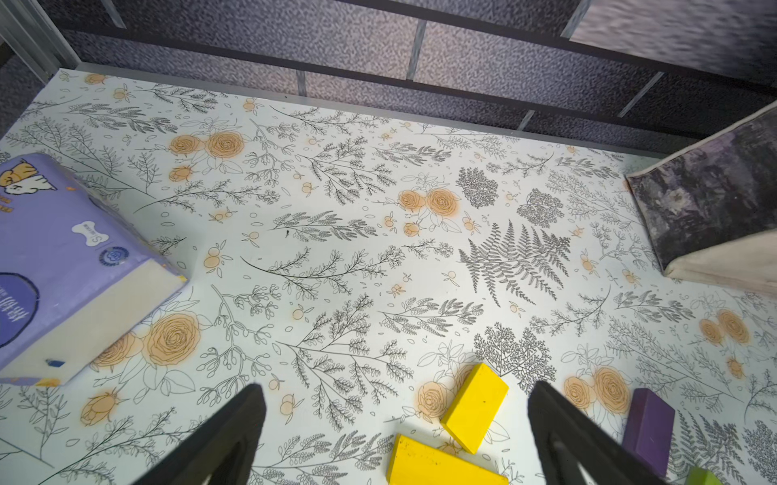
**Question:** If you measured the short yellow block with a tape, what would you get along its longest side?
**Answer:** Estimated 0.062 m.

**Question:** From this vantage point, how far off is the short yellow block?
**Answer:** The camera is 0.230 m from the short yellow block.

